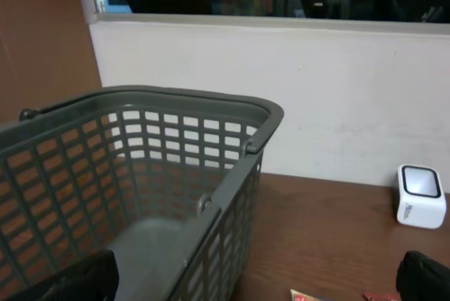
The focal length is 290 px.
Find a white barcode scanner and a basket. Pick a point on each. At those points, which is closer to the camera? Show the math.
White barcode scanner: at (422, 199), depth ~ 59.4 cm
Basket: at (120, 172), depth ~ 50.5 cm
Compare the depths: 50.5 < 59.4
Answer: basket
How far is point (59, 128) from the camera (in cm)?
37.2
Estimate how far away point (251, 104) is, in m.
0.414
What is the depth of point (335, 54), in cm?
63.3
